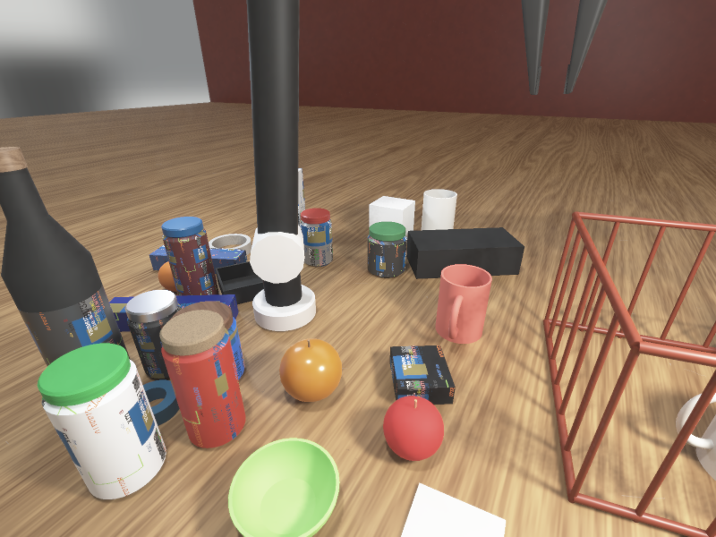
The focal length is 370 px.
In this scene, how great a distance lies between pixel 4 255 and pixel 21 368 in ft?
0.835

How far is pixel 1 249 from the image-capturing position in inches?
34.47

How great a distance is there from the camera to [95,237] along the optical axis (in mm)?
934

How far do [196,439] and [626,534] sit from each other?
41.5cm

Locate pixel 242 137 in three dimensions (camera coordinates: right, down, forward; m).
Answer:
(-0.733, -0.836, 2.386)

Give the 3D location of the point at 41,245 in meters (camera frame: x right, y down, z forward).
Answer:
(-0.305, -0.022, 0.361)

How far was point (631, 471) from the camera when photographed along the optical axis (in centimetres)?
38.0

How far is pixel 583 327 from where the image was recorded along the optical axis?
580 millimetres

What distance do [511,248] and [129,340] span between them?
678 millimetres

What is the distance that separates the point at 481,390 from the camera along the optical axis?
1.568 ft

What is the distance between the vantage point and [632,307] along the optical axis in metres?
0.543

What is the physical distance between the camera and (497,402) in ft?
1.512

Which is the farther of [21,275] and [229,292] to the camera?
[229,292]

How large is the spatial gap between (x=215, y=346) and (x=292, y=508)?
0.545ft

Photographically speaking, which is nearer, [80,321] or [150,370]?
[80,321]

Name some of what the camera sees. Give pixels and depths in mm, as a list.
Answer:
- mug (438,209): 842 mm
- jar (149,327): 456 mm

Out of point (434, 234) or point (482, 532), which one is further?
point (434, 234)

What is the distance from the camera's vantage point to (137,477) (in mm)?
355
